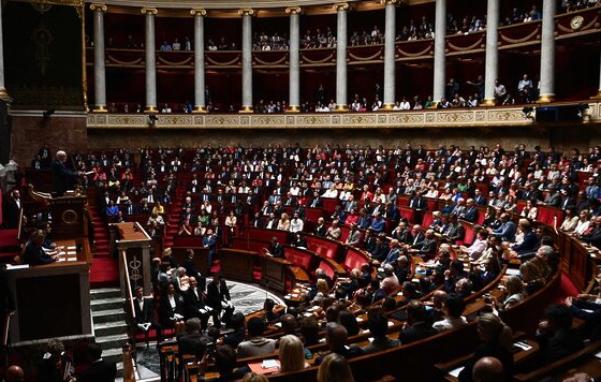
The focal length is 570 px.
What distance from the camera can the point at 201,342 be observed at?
6.23 meters

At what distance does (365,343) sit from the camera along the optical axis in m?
6.50

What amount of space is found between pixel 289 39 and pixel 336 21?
290 cm

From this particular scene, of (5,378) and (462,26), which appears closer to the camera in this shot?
(5,378)

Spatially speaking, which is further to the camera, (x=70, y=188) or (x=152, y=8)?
(x=152, y=8)

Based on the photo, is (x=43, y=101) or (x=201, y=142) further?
(x=201, y=142)

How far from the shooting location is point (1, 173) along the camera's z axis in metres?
13.7

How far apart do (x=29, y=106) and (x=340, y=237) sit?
51.9 ft

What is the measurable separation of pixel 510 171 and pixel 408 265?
8.74m

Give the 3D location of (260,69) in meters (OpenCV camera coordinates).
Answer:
(-2.25, -6.83, 32.27)

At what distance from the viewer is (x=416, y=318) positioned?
19.7ft

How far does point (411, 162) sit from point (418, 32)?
31.7 feet

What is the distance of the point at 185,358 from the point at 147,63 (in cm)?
2710

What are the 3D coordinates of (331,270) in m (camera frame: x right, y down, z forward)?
(0.82, 2.14, 15.35)

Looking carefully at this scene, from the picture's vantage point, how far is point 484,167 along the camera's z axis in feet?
63.5

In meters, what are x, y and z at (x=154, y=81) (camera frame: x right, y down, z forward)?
(-7.94, -5.97, 31.32)

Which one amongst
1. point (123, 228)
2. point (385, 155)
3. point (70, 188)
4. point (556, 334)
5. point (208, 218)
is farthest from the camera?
point (385, 155)

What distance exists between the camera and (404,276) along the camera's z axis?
36.3ft

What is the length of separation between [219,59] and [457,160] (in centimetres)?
1648

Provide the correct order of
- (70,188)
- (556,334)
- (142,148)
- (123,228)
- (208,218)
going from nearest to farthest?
(556,334), (70,188), (123,228), (208,218), (142,148)

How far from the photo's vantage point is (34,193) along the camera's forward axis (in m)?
12.1

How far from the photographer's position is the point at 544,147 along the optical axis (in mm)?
22572

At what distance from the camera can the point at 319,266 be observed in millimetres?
16339
